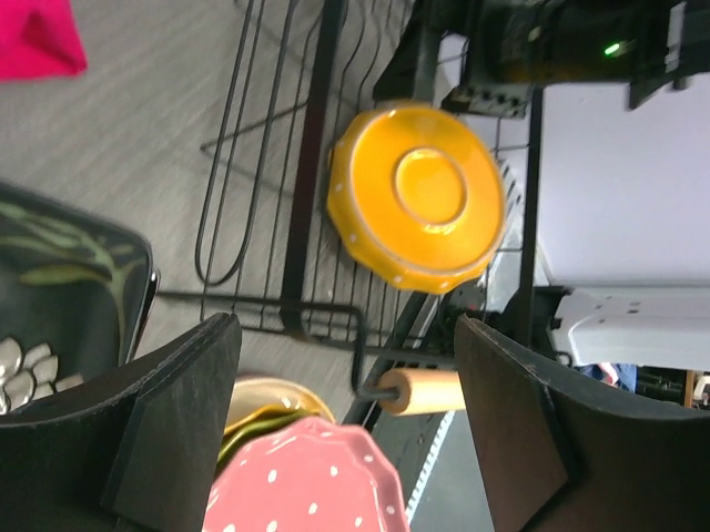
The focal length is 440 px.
[request] How far is the round pink-edged plate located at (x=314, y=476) from where the picture was taken? [centimeters]
[reply] Approx. 30.9 cm.
[request] Which direction, left or right, aligns the end effector with the round pink-edged plate?
[reply] Left.
